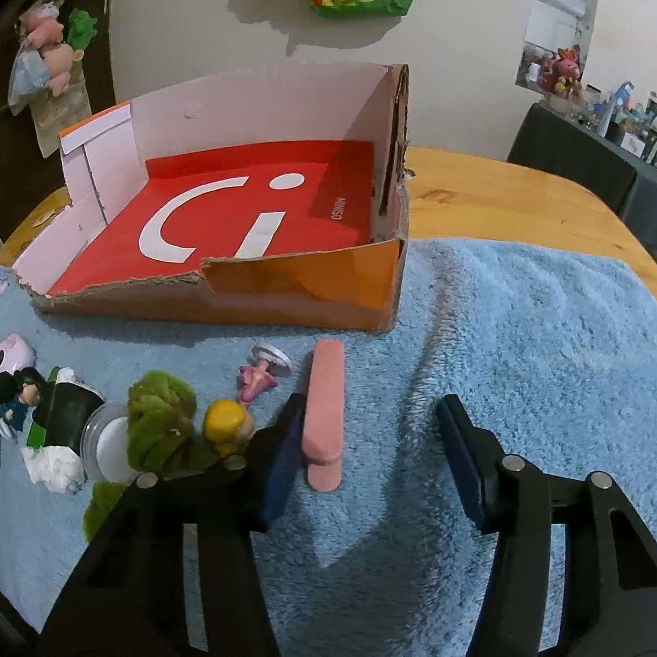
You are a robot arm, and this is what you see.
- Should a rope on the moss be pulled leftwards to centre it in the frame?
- no
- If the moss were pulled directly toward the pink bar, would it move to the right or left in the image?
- right
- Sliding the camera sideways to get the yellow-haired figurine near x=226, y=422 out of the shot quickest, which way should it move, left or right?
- right
